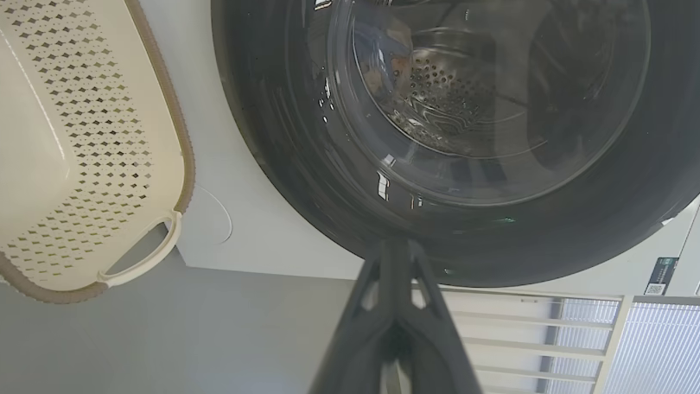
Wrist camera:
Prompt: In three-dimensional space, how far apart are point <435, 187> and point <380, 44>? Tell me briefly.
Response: A straight line from point <435, 187> to point <380, 44> would be 6.5 inches long.

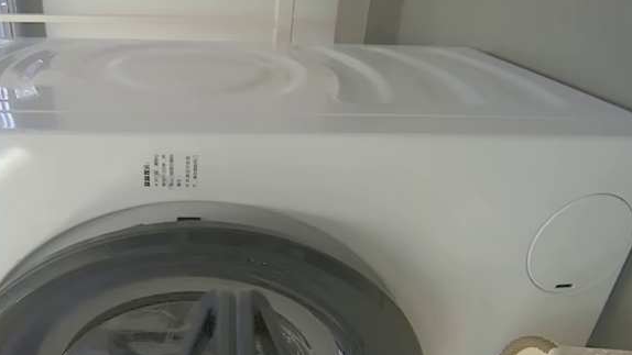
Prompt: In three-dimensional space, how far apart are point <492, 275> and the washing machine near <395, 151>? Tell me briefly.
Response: A straight line from point <492, 275> to the washing machine near <395, 151> would be 6.4 inches long.

